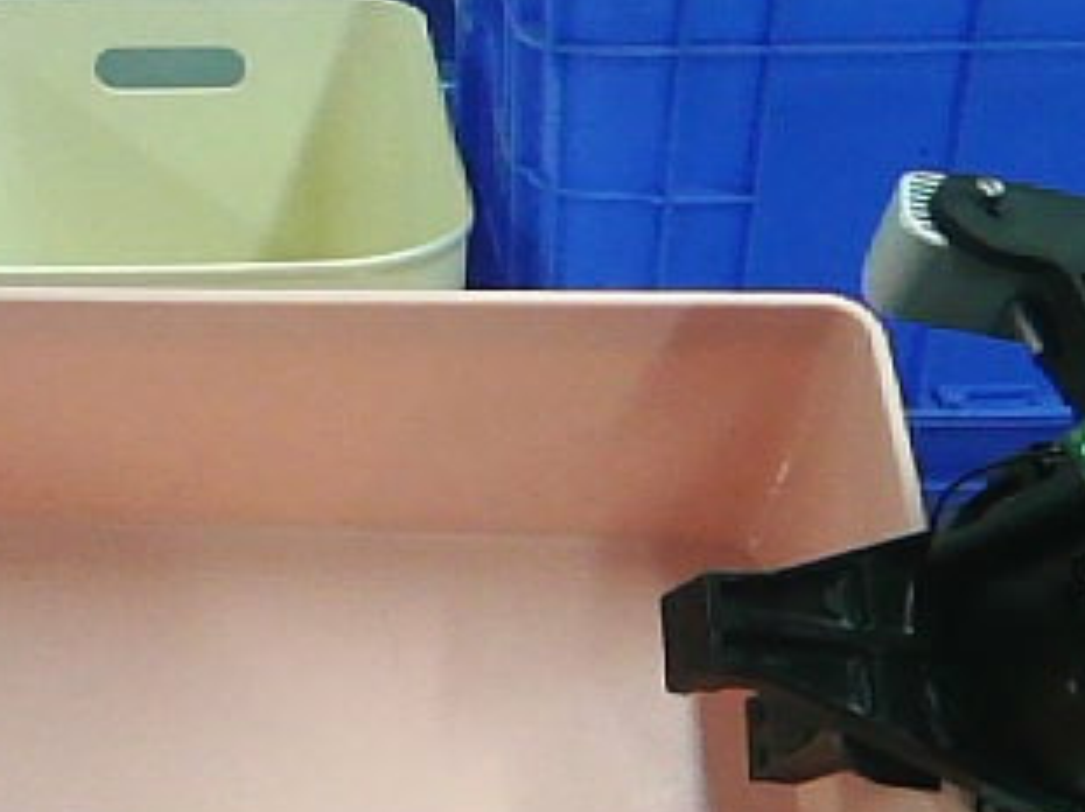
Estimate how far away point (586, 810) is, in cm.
45.3
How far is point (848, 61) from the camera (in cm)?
55.2
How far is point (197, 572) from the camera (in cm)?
49.9
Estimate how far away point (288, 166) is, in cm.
90.1
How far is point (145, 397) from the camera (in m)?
0.459
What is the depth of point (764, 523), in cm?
49.0
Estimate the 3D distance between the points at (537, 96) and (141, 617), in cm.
22.4
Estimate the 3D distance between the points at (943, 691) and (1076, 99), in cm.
30.2
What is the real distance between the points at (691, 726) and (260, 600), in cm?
12.6
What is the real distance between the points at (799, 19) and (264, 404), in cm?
22.3
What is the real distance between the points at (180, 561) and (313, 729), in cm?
6.7
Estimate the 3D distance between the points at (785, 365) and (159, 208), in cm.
51.7
